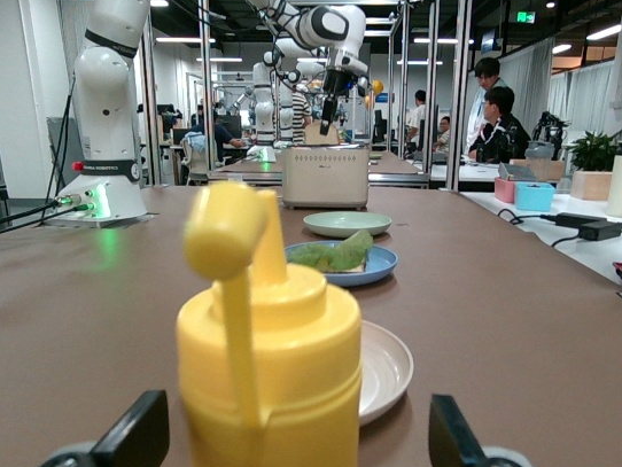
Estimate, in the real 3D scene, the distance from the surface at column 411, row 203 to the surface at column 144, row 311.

98cm

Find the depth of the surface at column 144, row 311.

56cm

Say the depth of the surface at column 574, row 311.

55cm

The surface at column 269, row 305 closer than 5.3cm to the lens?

nope

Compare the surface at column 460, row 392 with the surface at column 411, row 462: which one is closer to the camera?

the surface at column 411, row 462

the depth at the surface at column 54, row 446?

32cm

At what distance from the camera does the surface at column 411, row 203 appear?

137cm

